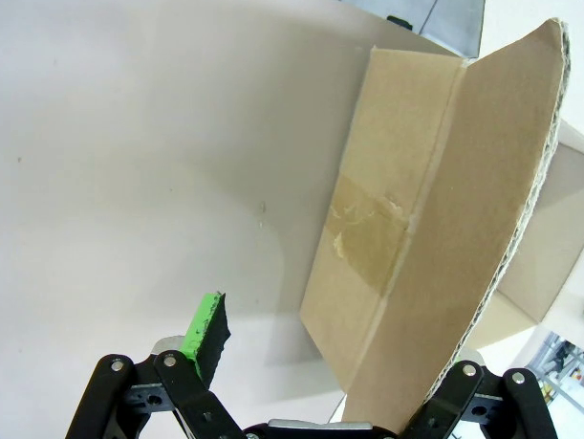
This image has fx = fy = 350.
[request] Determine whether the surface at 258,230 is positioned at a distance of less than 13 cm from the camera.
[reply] No
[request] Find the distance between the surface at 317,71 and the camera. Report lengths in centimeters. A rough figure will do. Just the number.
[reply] 24
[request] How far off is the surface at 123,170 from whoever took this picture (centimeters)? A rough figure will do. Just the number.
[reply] 22
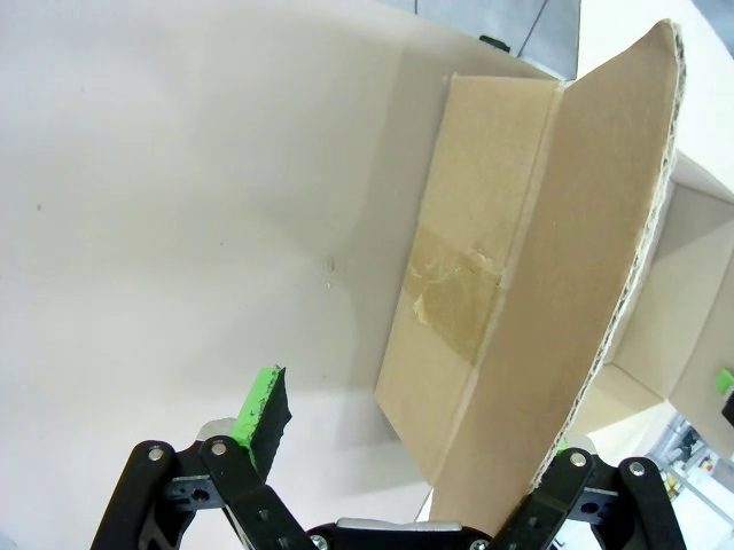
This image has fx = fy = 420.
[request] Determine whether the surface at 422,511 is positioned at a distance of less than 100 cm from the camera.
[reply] Yes
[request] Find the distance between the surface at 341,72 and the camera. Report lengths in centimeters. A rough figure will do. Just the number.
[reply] 22
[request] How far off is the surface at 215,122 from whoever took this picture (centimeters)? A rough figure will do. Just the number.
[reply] 21
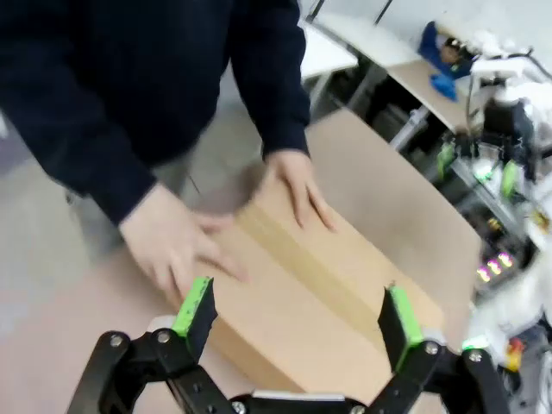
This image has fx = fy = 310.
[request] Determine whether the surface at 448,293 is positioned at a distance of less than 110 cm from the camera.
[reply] Yes
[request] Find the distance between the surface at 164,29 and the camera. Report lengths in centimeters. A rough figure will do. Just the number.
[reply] 32
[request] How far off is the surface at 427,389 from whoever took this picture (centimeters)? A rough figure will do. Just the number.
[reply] 9
